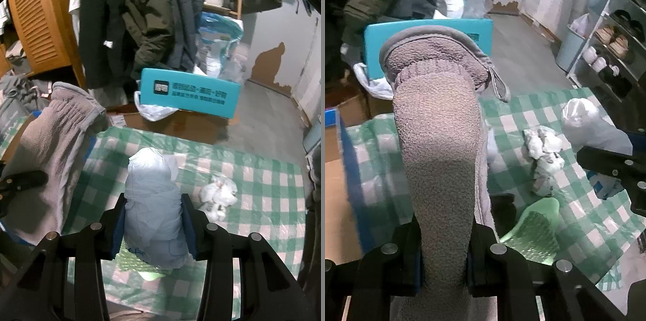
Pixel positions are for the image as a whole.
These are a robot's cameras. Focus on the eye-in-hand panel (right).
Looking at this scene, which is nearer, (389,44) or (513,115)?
(389,44)

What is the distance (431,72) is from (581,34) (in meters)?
1.386

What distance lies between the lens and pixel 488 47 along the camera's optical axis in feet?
1.824

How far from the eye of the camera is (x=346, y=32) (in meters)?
0.350

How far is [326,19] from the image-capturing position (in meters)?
0.321

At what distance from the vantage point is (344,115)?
0.581m

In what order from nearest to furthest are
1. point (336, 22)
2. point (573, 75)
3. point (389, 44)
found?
point (389, 44), point (336, 22), point (573, 75)

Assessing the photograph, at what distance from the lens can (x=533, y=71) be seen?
3.934 ft

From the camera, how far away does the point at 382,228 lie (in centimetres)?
25.6

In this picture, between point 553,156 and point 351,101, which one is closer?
point 553,156

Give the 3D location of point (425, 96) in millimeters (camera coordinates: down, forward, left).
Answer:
(-31, 98, 28)

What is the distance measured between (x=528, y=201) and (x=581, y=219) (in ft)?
0.388

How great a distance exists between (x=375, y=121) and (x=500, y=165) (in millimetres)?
224

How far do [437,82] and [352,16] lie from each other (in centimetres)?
41.5

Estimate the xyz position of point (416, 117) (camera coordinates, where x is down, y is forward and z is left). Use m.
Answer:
(-0.019, 0.092, 0.031)

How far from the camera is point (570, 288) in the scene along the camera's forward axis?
0.059 meters

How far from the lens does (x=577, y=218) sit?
0.374 meters

